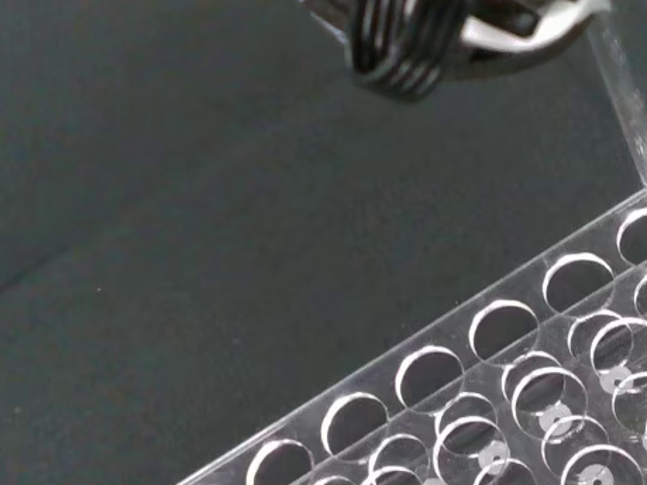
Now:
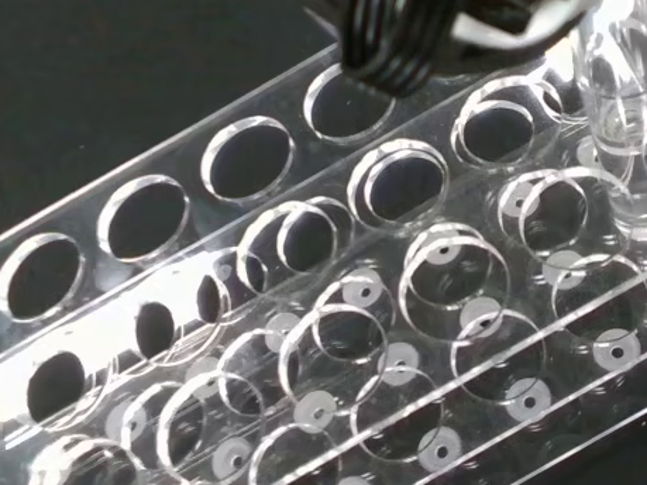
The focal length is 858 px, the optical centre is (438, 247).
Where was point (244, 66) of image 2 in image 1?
[376, 265]
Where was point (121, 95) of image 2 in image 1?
[275, 289]
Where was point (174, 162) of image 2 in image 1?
[376, 383]
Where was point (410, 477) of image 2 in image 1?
out of view
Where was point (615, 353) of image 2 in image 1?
out of view
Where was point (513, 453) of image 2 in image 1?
out of view
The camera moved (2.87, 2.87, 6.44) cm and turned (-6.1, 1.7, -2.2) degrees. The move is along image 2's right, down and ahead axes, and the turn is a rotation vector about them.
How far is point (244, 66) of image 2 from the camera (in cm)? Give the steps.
In image 1: (376, 265)
Lens distortion: small
Corrected for the turn = (376, 265) rotated by (6.1, -1.7, 2.2) degrees = (351, 171)
Parallax in x = 351 - 244 = 107 px
Pixels from centre = 351 - 438 = -87 px
Depth = (focal length * move right - pixels from centre * move ahead) / parallax = (858 * 2.87 - (-87) * 6.44) / 107 = (2462.46 - (-560.28)) / 107 = 3022.74 / 107 = 28.2 cm
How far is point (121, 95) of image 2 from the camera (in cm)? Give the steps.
In image 1: (275, 289)
Lens distortion: small
Corrected for the turn = (275, 289) rotated by (6.1, -1.7, 2.2) degrees = (249, 191)
Parallax in x = 249 - 121 = 128 px
Pixels from centre = 249 - 438 = -189 px
Depth = (focal length * move right - pixels from centre * move ahead) / parallax = (858 * 2.87 - (-189) * 6.44) / 128 = (2462.46 - (-1217.16)) / 128 = 3679.62 / 128 = 28.7 cm
